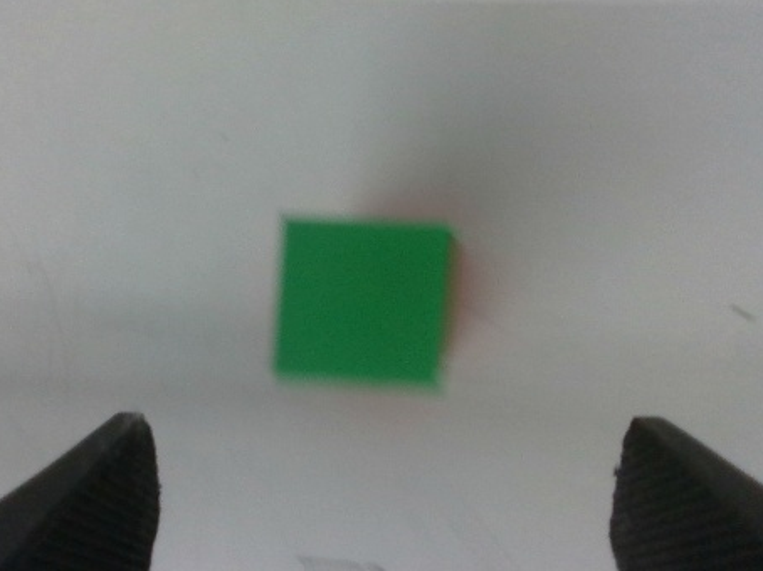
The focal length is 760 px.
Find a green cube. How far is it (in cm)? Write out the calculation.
Position in the image: (363, 282)
Endpoints: (282, 296), (446, 305)
Span in the image = √((446 − 282)² + (305 − 296)²) = 164 px
Physical span ≈ 4.6 cm
Depth = focal length × physical span / span in the image = 760 × 4.6 / 164 = 21.3 cm
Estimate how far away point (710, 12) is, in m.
0.30
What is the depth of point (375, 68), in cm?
31.5
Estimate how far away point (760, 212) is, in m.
0.29
